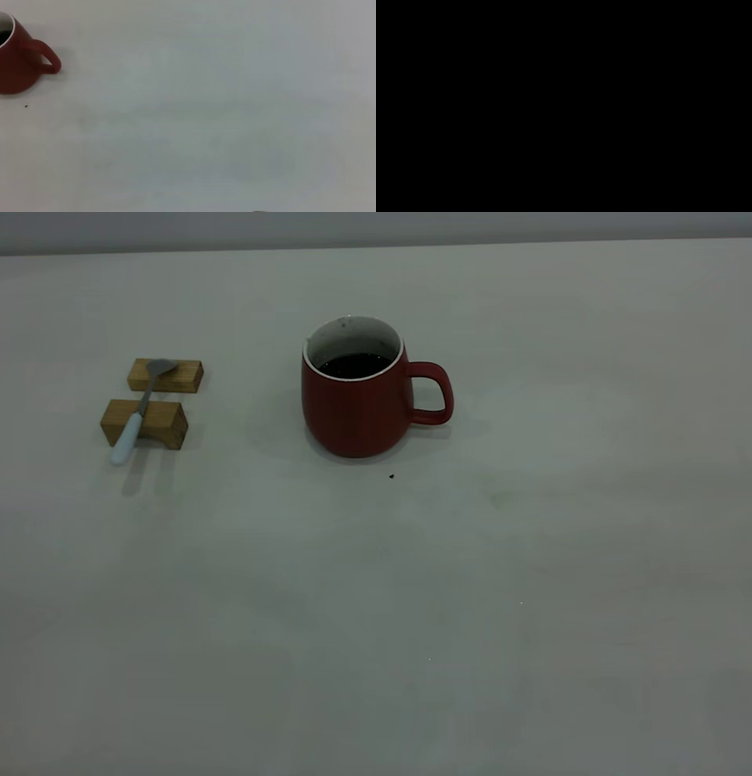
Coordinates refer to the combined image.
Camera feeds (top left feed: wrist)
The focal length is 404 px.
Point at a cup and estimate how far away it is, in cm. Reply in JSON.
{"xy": [5, 65], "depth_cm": 52.8}
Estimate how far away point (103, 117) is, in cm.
55.1
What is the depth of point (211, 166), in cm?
51.2
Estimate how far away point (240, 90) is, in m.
0.564
